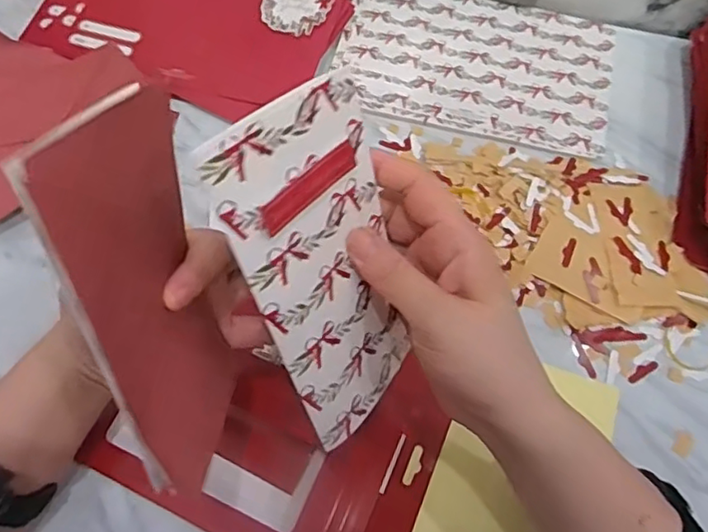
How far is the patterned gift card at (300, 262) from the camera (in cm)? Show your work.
Edges: (268, 102), (354, 432)
Actual span ≈ 16.3 cm
Span in the image = sqrt((354 - 268)^2 + (432 - 102)^2) = 341 px
Focal length ≈ 600 px
Distance from the camera = focal length * actual span / span in the image = 600 * 16.3 / 341 = 28.7 cm
